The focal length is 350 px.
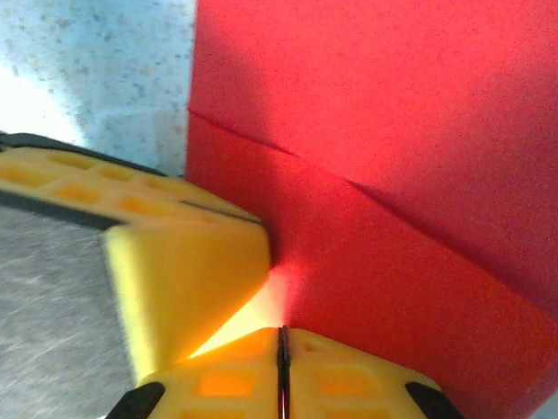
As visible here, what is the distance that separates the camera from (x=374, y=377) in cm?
6.4

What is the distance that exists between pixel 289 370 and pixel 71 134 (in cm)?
13.9

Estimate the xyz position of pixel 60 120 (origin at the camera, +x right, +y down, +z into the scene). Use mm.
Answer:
(-95, -39, 153)

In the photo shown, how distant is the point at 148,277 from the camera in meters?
0.061

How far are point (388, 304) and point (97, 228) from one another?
2.17 inches

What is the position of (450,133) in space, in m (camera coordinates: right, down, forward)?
(0.028, -0.013, 0.058)

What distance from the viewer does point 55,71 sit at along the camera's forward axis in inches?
5.65

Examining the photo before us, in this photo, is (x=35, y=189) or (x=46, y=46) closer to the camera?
(x=35, y=189)

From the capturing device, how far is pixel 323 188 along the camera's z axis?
77 mm

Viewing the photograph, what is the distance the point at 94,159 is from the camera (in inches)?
3.67

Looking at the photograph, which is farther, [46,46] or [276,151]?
[46,46]

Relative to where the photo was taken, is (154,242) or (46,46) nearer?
(154,242)

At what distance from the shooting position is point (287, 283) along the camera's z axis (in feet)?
0.292

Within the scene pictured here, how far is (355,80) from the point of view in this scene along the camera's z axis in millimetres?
66

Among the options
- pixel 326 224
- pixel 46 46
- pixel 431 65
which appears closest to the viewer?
pixel 431 65

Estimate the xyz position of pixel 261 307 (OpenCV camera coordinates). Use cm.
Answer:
(-0.5, 2.7, 9.8)

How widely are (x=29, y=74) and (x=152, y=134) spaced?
0.097m

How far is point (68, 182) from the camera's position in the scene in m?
0.070

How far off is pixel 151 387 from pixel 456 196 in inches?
2.46

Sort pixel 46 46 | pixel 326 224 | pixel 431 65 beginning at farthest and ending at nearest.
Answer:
pixel 46 46
pixel 326 224
pixel 431 65

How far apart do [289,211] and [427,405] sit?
47mm

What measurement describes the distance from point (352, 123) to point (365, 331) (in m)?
0.043

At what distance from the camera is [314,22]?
6.8 centimetres
